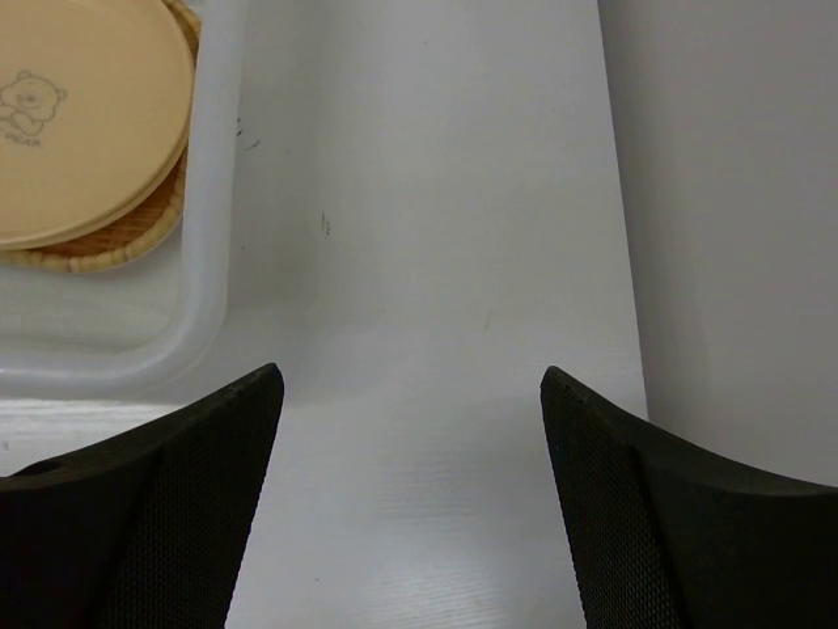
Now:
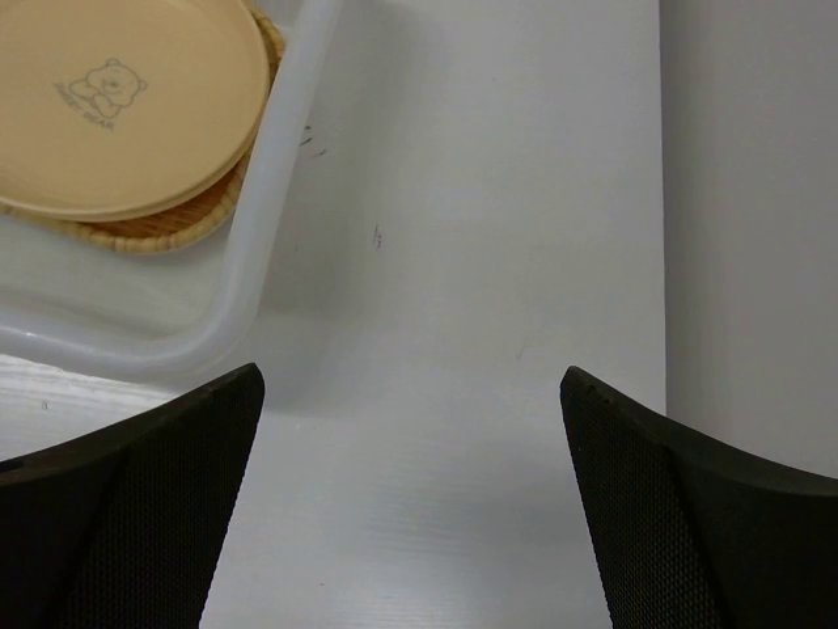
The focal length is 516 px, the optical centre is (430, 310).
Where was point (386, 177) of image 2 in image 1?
[336, 153]
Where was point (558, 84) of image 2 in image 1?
[500, 29]
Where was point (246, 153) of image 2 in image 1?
[186, 148]
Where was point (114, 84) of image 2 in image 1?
[31, 98]
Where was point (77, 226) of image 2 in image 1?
[26, 253]
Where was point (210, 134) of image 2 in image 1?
[142, 136]
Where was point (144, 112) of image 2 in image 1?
[71, 122]
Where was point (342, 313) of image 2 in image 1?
[311, 299]
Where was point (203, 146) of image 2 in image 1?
[138, 150]
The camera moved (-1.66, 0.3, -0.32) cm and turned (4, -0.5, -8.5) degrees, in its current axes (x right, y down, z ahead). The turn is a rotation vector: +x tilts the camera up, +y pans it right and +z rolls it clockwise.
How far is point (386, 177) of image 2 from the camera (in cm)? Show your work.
Same point in image 1: (336, 153)
Lens distortion: small
Without the rotation = (336, 153) rotated by (-4, 0.5, 8.5) degrees = (363, 180)
Disparity in x = 363 - 386 = -23 px
Pixels from centre = 363 - 430 = -67 px
Depth = (focal length * move right - pixels from centre * move ahead) / disparity = (516 * (-1.66) - (-67) * (-0.32)) / (-23) = (-856.56 - 21.44) / (-23) = -878 / (-23) = 38.2 cm
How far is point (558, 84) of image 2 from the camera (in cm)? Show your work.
Same point in image 1: (500, 29)
Lens distortion: small
Without the rotation = (500, 29) rotated by (-4, 0.5, 8.5) degrees = (539, 87)
Disparity in x = 539 - 558 = -19 px
Pixels from centre = 539 - 430 = 109 px
Depth = (focal length * move right - pixels from centre * move ahead) / disparity = (516 * (-1.66) - 109 * (-0.32)) / (-19) = (-856.56 - (-34.88)) / (-19) = -821.68 / (-19) = 43.2 cm
